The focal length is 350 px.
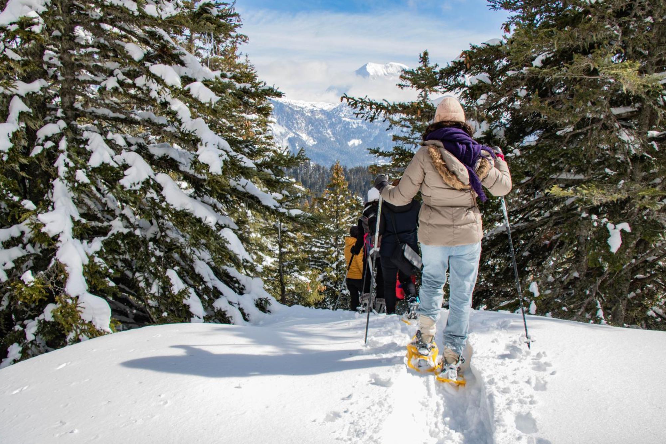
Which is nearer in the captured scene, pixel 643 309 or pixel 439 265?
pixel 439 265

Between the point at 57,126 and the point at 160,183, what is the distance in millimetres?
1536

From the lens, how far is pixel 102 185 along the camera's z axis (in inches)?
211

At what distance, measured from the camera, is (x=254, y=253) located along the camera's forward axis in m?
14.0

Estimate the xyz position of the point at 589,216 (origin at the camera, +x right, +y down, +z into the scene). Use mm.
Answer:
(4302, -85, 5831)

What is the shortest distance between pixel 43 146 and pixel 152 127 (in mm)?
1456

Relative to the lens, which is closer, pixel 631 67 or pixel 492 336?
pixel 492 336

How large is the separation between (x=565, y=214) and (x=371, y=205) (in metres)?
3.61

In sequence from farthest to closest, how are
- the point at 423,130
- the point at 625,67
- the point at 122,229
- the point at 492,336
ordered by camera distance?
1. the point at 423,130
2. the point at 122,229
3. the point at 625,67
4. the point at 492,336

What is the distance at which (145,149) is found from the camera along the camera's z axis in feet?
19.8

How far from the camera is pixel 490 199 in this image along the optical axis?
6.53 meters

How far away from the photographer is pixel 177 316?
5755 mm

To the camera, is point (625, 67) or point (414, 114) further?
point (414, 114)

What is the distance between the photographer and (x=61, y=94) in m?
5.36

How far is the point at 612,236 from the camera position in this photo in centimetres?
538

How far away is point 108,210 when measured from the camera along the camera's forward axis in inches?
229

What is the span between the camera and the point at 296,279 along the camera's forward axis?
1828 cm

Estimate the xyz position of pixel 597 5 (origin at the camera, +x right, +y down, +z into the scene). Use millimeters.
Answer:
(4055, -3314, 5323)

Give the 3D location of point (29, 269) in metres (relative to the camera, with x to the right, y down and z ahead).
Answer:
(-4.04, 0.63, 4.62)

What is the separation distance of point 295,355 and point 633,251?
19.3 feet

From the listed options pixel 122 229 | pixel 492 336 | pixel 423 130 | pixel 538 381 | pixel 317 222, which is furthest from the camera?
pixel 423 130

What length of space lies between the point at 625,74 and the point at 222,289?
267 inches

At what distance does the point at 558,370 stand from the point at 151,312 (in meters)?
5.55
